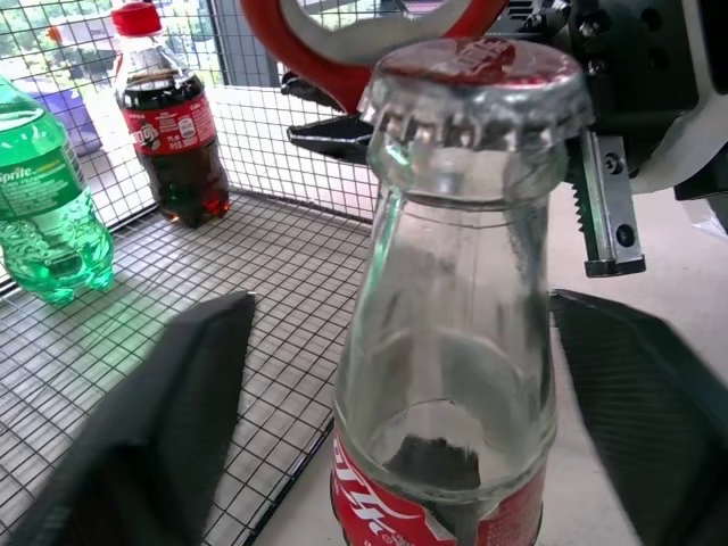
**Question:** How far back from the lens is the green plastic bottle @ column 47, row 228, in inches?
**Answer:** 10.0 in

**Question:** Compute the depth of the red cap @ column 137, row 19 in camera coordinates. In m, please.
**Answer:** 0.284 m

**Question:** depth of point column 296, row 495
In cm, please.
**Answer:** 18.9 cm

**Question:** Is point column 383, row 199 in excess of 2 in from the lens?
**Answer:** yes

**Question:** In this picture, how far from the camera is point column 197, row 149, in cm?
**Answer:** 32.1 cm

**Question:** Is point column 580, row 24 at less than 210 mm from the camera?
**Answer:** yes

